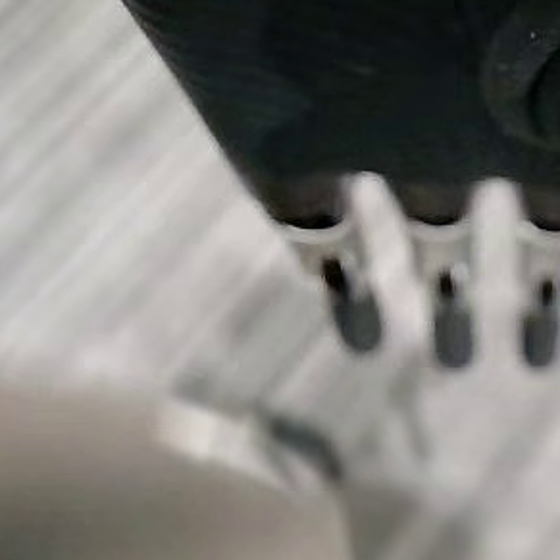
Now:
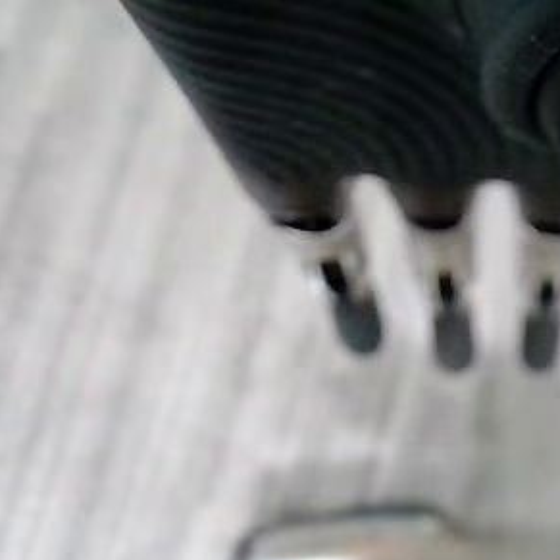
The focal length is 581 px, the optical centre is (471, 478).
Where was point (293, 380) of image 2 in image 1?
[228, 287]
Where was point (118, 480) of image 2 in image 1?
[14, 318]
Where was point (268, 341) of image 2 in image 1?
[216, 242]
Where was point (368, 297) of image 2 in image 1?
on the gripper
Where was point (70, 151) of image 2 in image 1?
out of view
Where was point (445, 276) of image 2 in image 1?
on the gripper
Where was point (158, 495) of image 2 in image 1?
[51, 348]
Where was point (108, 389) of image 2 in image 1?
[35, 227]
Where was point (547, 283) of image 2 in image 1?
on the gripper
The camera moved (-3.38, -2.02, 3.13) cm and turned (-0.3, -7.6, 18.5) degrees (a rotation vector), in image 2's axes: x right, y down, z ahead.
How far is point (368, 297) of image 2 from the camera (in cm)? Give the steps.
In image 1: it moves with the camera, so can't triangulate
Estimated depth ≈ 16.5 cm
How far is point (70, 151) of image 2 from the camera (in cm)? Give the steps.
In image 1: out of view, so can't triangulate
Estimated depth ≈ 52.7 cm
